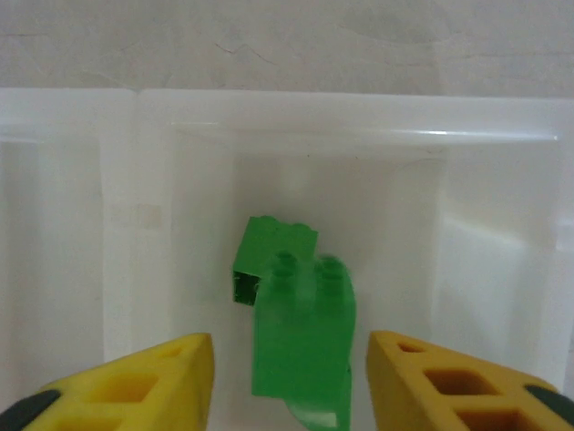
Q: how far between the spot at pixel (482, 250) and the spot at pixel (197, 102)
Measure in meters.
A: Around 0.107 m, point to point.
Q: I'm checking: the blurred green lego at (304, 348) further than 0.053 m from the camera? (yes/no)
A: Yes
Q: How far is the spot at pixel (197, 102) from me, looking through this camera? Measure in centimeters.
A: 9.4 cm or so.
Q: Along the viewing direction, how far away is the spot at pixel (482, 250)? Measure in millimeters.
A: The depth is 127 mm.
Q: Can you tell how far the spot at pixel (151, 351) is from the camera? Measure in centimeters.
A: I'd say 7.8 cm.
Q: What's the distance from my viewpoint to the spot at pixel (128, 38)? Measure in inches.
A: 6.8 in from the camera.
